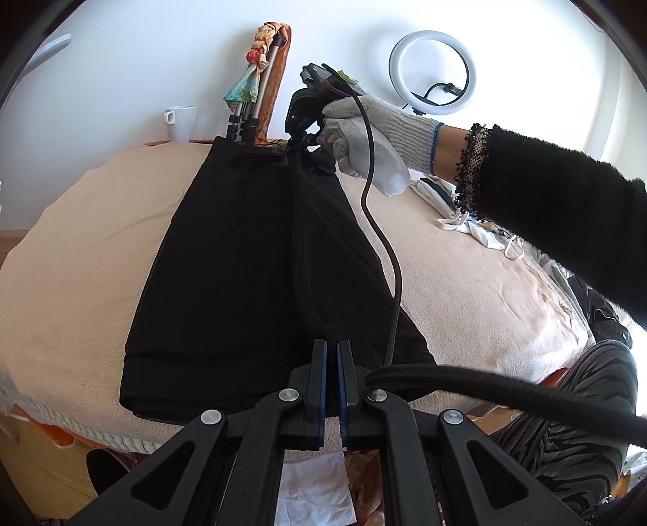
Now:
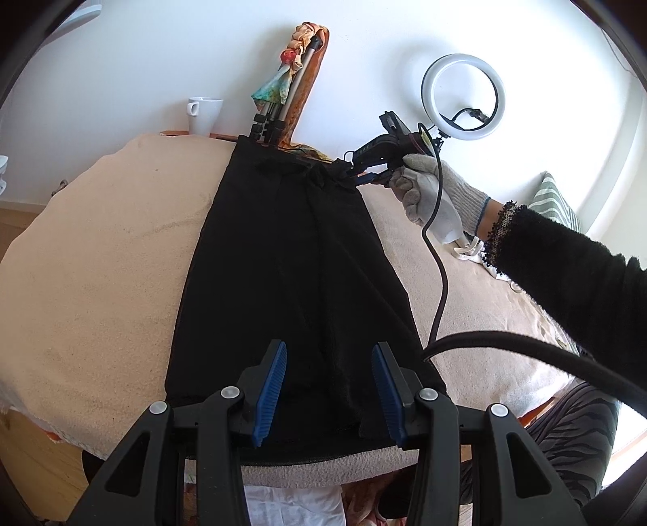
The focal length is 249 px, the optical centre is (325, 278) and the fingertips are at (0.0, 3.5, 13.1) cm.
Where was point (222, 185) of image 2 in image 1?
[195, 180]
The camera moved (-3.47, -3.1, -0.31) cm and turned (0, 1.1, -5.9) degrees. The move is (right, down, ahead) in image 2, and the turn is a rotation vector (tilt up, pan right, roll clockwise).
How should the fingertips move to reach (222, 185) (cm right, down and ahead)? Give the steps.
In image 1: (195, 180)
Lens distortion: too large to triangulate
Depth ≈ 28.4 cm
Right of the camera ≈ -13.2 cm
Down from the camera ≈ -11.9 cm
From the fingertips = (right, down, depth) - fingertips = (-13.2, -11.9, 28.4) - (0.0, 3.5, 13.1) = (-13.2, -15.4, 15.3) cm
Between the fingers? no
